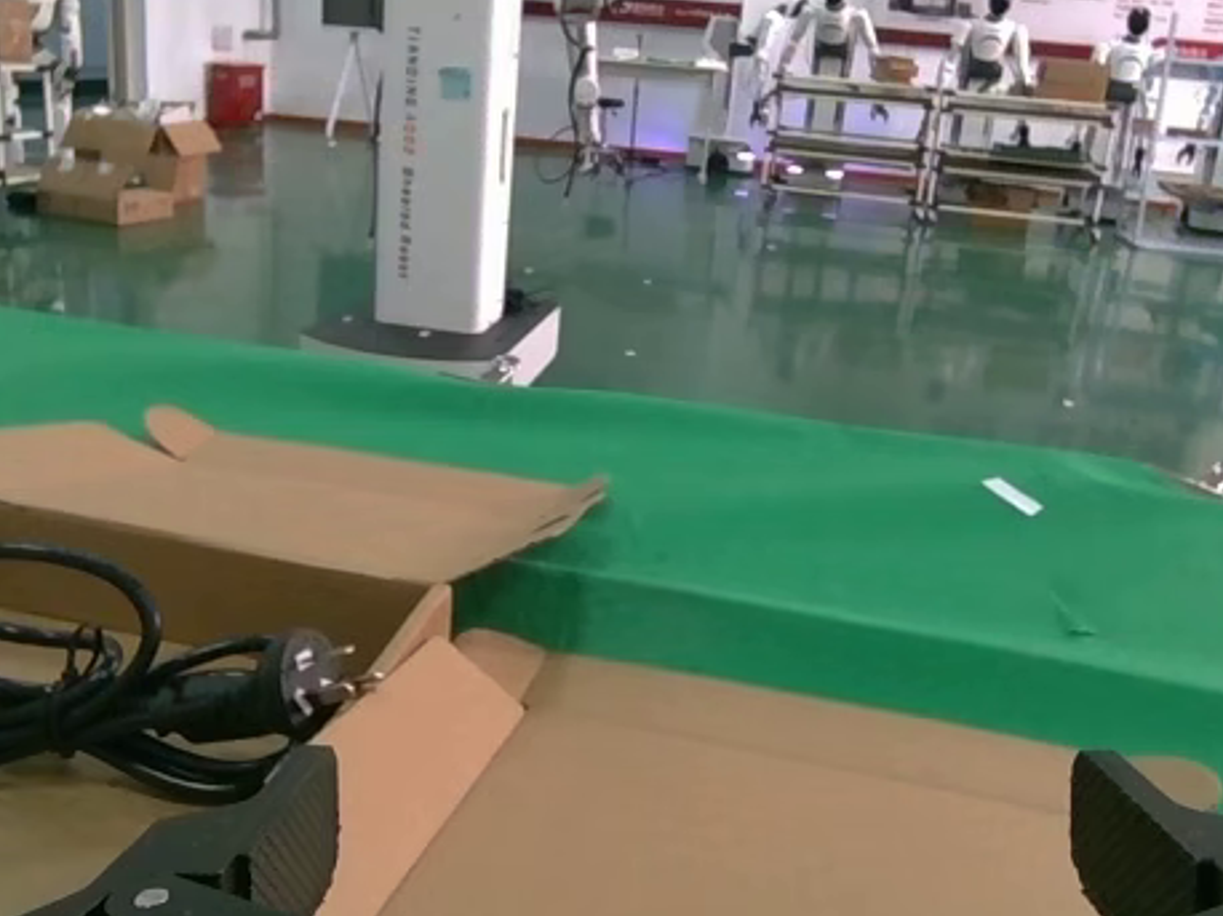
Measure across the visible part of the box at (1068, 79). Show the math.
Real size ≈ 34.8 cm
Opposite edges: (1040, 78), (1107, 82)
Size in pixels = sqrt((1107 - 1040)^2 + (82 - 78)^2) = 67 px
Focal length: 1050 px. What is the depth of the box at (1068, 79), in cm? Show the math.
Distance from the camera = focal length * real size / size in pixels = 1050 * 34.8 / 67 = 545.4 cm
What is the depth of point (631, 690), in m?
0.449
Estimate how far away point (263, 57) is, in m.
6.728
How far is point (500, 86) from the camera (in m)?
2.480
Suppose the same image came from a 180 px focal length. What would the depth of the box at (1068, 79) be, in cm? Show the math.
Distance from the camera = focal length * real size / size in pixels = 180 * 34.8 / 67 = 93.5 cm
